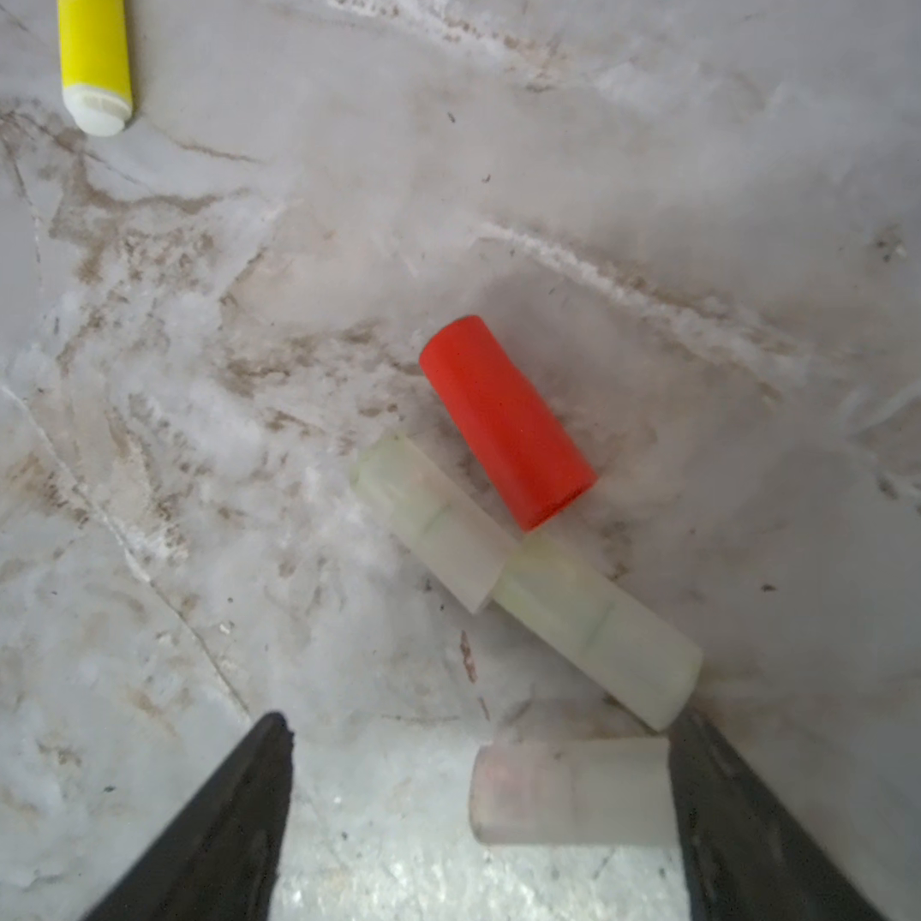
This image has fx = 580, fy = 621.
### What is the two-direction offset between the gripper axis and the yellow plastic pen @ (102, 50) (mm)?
97 left, 99 up

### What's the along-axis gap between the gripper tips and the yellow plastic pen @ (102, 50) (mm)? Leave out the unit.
115

